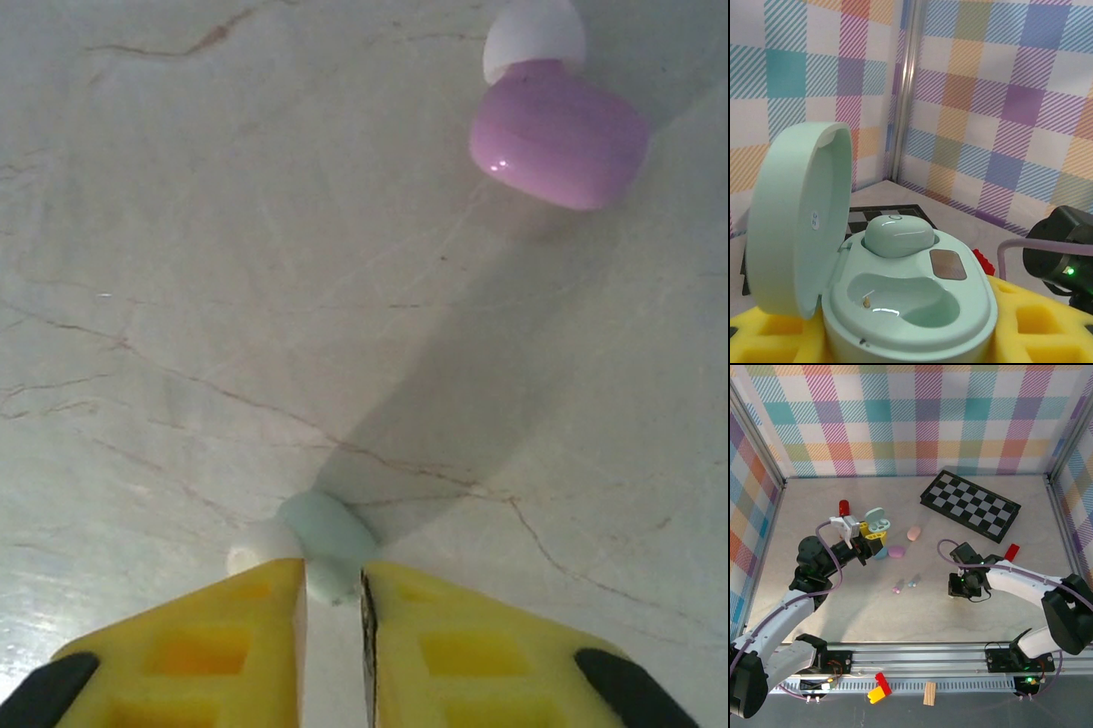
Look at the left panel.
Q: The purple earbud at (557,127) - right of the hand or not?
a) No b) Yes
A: b
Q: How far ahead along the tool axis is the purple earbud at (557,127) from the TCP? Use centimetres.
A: 0.8 centimetres
